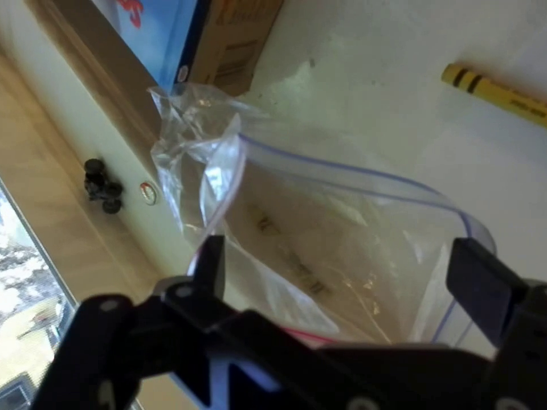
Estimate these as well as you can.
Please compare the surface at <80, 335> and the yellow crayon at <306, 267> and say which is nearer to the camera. The surface at <80, 335>, I think.
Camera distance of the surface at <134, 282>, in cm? Looks like 30.9 centimetres.
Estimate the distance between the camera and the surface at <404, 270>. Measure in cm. 24.7 centimetres or so.
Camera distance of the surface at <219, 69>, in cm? Close to 23.9 centimetres.
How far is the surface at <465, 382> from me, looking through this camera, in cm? 8.6 centimetres.
